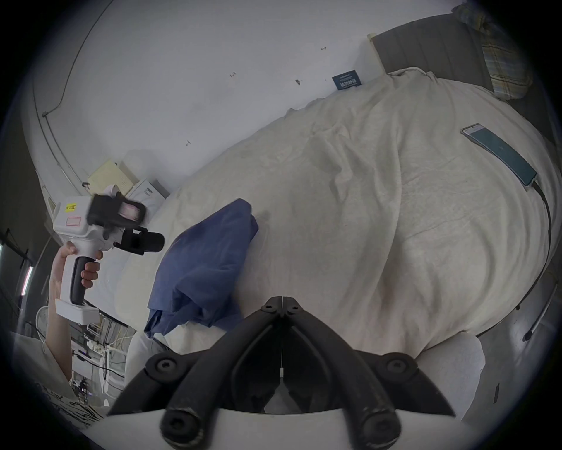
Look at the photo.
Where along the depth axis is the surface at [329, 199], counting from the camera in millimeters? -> 220mm
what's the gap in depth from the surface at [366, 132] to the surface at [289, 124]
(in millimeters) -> 332mm
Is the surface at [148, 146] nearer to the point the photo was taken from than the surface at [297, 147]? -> no
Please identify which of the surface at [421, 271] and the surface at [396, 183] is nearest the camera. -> the surface at [421, 271]
